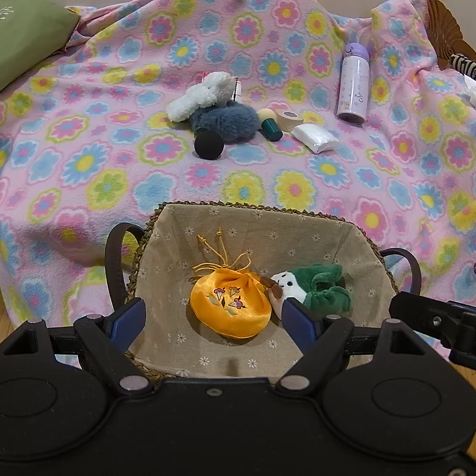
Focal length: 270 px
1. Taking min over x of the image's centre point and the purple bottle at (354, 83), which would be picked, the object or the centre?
the centre
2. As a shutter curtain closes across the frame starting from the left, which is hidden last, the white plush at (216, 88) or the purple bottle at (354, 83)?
the purple bottle
